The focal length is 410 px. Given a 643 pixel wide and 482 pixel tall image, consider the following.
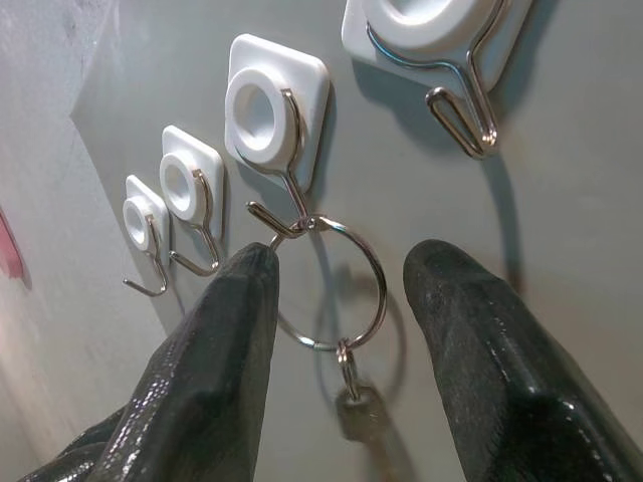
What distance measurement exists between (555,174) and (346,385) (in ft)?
0.33

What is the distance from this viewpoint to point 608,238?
0.08 metres

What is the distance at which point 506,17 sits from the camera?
0.255ft

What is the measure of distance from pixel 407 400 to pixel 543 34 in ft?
0.35

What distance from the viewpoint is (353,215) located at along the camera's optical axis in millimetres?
123

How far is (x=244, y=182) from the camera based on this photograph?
0.15 meters

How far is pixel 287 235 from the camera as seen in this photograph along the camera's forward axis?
5.46 inches

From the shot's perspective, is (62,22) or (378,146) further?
(62,22)

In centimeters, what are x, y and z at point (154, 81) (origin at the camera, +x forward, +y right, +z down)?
(17.9, -7.3, -6.8)

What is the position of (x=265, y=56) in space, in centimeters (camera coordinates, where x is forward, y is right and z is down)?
(12.2, -1.6, -5.4)

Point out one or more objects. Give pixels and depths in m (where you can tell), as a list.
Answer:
- small key (357,418): 0.152 m
- metal key ring (384,285)

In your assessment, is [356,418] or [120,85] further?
[120,85]

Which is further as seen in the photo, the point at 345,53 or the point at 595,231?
the point at 345,53

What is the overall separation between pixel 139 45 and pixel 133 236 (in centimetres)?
9.8

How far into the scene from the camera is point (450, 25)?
0.262ft

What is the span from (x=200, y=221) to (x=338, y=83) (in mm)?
91

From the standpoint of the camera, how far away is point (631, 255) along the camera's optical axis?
0.260 ft

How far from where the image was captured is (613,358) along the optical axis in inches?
3.39
